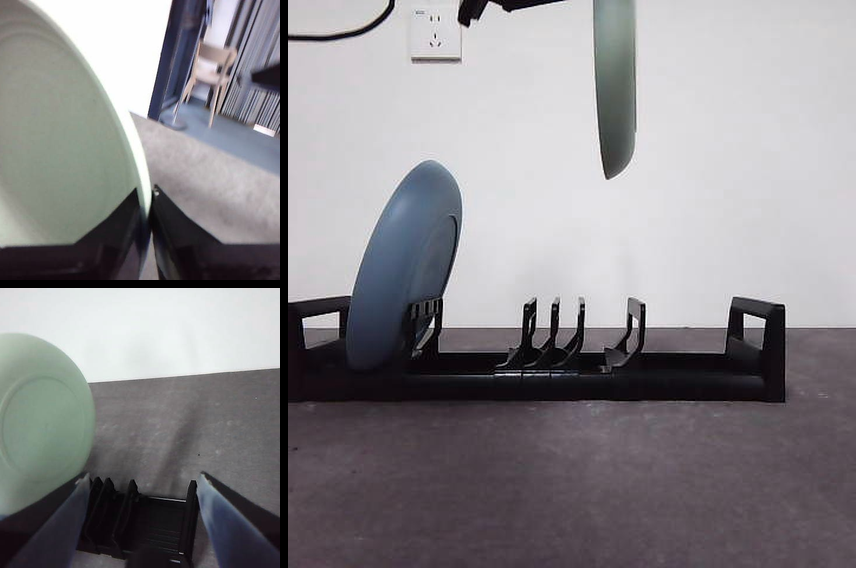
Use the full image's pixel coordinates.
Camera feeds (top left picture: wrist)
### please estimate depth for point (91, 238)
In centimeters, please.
8.3 centimeters.

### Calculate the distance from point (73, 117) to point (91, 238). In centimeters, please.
7.6 centimeters.

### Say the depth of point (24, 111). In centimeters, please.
16.3 centimeters.

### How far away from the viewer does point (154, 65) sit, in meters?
1.482 meters.

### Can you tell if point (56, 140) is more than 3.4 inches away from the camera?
Yes.

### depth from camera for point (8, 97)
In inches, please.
6.5 inches.

